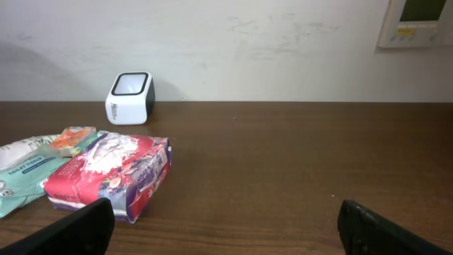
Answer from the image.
[request] What is the Euclidean distance from the gripper fingertips to the packet at pixel (23, 176)?
[reply] 35.5 cm
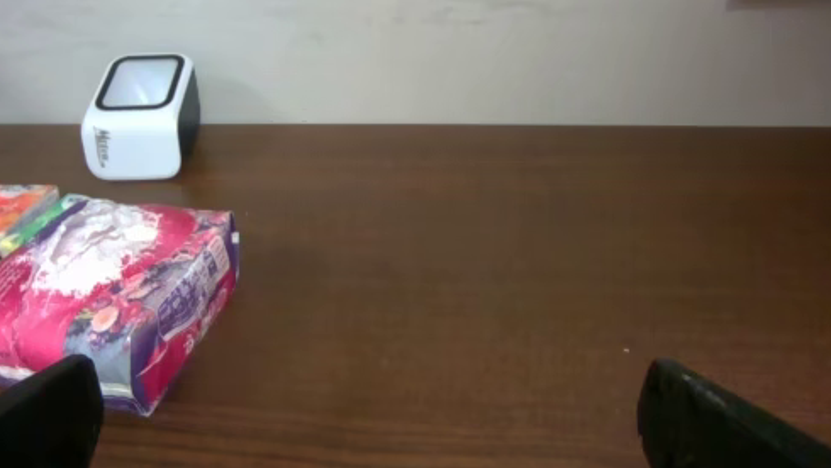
[request] What is the Euclidean distance from the gripper fingertips to the red-and-purple packet?
[reply] 24.3 cm
